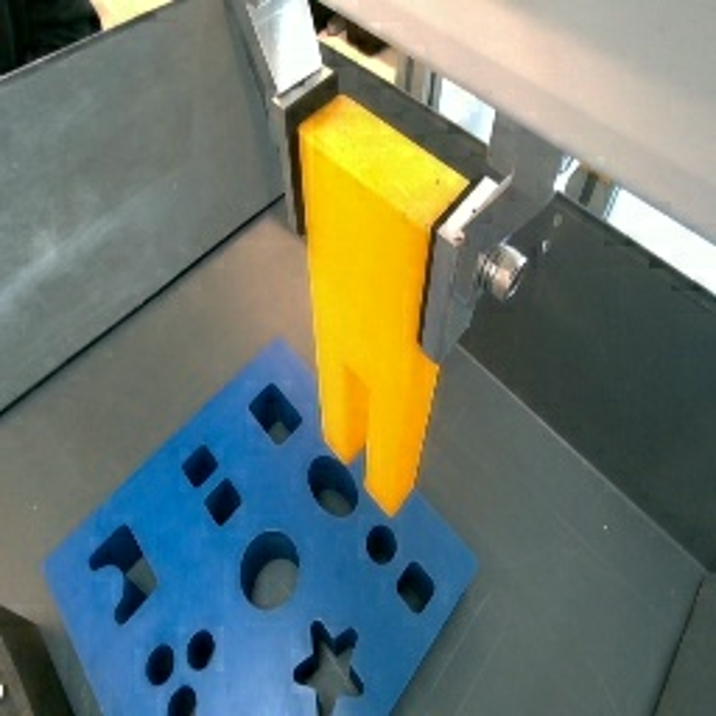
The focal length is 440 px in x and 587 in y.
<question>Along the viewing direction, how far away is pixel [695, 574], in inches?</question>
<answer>14.0 in</answer>
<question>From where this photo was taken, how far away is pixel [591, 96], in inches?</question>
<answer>2.6 in</answer>
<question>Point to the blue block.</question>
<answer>[241, 560]</answer>
